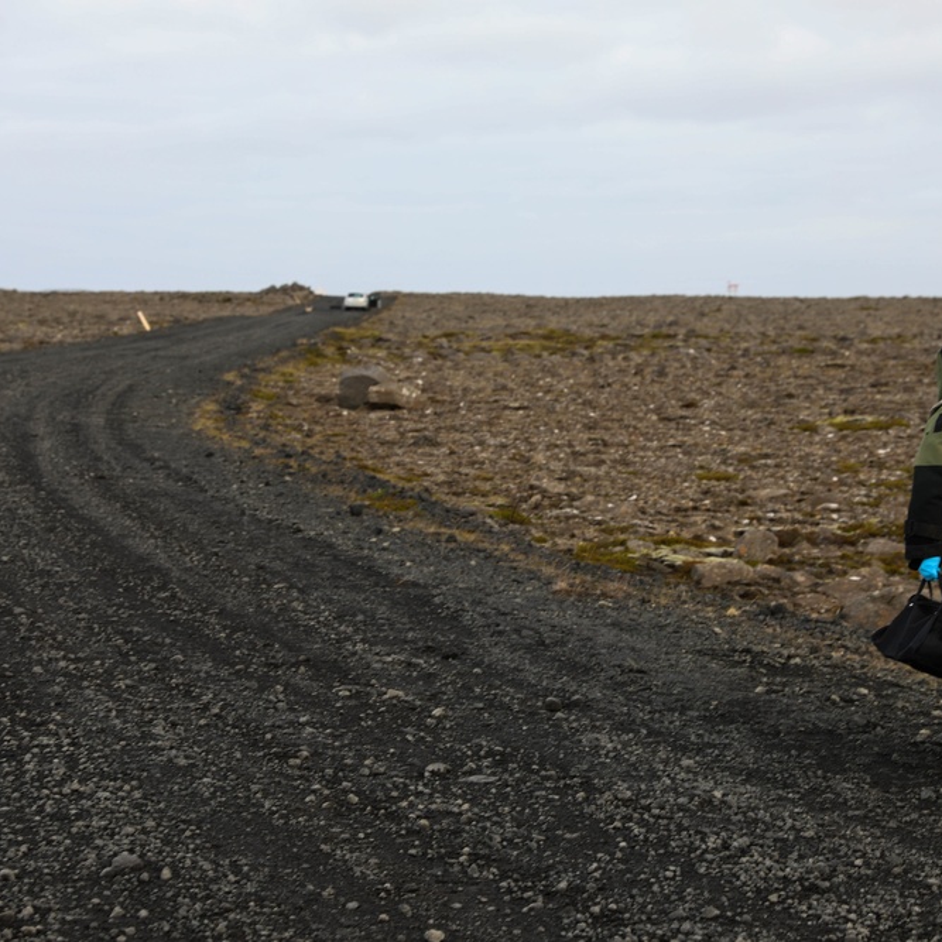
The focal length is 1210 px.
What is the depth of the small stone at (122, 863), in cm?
586.3
